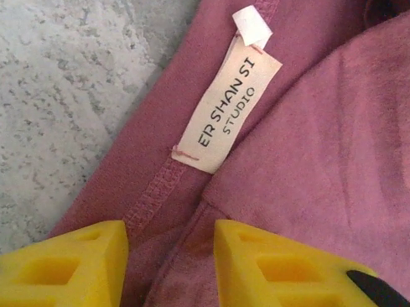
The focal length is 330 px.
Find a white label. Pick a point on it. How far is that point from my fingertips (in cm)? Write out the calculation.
Where the fingertips would meet: pixel (168, 238), depth ≈ 9.3 cm
White label: pixel (231, 110), depth ≈ 9.8 cm
Ahead = object depth − fingertip depth = 9.8 − 9.3 = 0.5 cm
Right of the fingertips ≈ 1.9 cm
Down from the fingertips ≈ -3.6 cm
Distance = √(ahead² + right² + down²) = √(0.5² + 1.9² + (-3.6)²) = 4.1 cm
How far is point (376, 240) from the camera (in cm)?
12.2
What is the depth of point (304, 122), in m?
0.11
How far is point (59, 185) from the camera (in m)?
0.09
